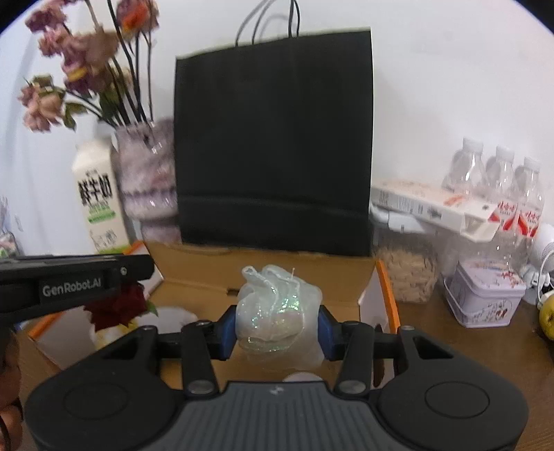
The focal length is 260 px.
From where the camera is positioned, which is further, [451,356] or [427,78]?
[427,78]

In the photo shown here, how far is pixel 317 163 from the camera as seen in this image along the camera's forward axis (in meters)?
0.259

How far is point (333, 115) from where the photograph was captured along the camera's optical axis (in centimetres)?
22.8

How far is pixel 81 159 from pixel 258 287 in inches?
15.15

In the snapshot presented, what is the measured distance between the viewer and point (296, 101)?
0.237m

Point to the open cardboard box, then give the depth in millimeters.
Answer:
[202,272], 344 millimeters

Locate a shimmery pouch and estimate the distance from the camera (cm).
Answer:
(277,309), 12.3 cm

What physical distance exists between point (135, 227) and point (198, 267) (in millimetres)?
162

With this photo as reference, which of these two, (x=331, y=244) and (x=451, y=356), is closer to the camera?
(x=451, y=356)

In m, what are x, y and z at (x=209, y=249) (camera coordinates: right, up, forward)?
(-0.089, 0.000, 0.326)

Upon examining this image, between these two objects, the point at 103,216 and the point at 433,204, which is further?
the point at 103,216

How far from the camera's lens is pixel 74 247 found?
2.277ft

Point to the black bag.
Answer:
[273,139]

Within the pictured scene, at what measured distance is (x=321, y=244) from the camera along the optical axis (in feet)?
0.978

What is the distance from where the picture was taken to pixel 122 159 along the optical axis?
1.038ft

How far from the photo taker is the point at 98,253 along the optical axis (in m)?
0.363

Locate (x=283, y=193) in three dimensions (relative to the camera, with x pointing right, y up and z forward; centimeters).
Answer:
(0.6, 6.4, 28.9)

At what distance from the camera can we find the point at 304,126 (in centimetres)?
24.6

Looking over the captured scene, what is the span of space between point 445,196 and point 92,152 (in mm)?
506

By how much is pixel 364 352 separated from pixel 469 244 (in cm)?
33.7
